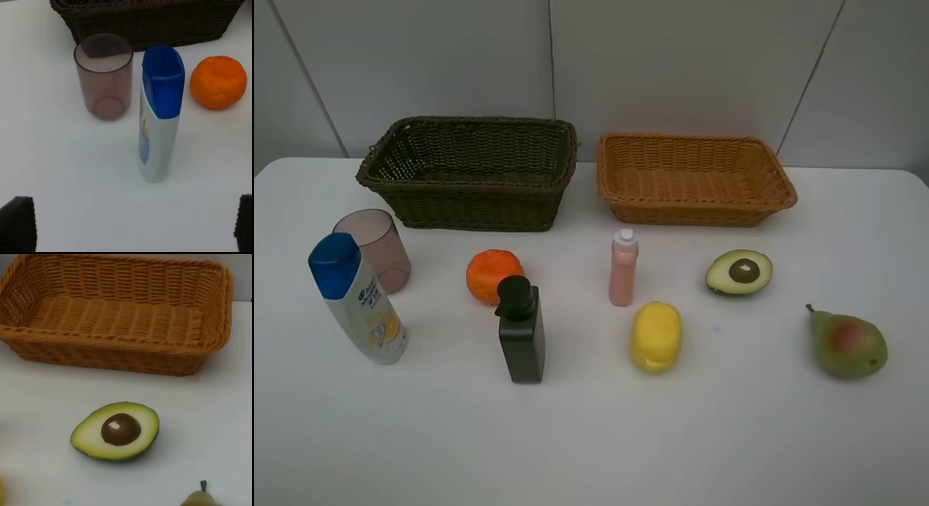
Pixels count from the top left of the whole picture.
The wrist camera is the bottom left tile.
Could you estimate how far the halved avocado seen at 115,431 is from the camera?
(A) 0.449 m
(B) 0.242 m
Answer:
(A) 0.449 m
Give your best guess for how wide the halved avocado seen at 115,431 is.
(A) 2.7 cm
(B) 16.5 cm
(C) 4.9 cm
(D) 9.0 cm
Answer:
(D) 9.0 cm
